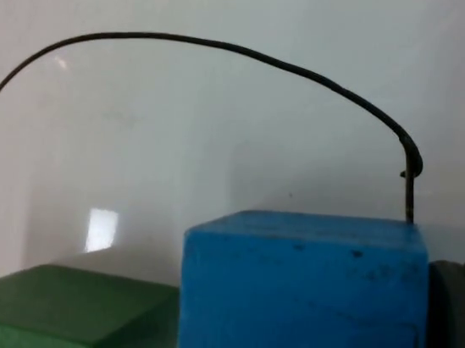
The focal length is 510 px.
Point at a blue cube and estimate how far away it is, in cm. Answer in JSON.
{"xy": [274, 279], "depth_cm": 9.7}
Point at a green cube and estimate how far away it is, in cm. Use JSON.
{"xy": [49, 306], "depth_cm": 13.6}
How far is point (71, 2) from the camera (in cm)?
17.3
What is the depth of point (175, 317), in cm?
15.7
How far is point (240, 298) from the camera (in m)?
0.10
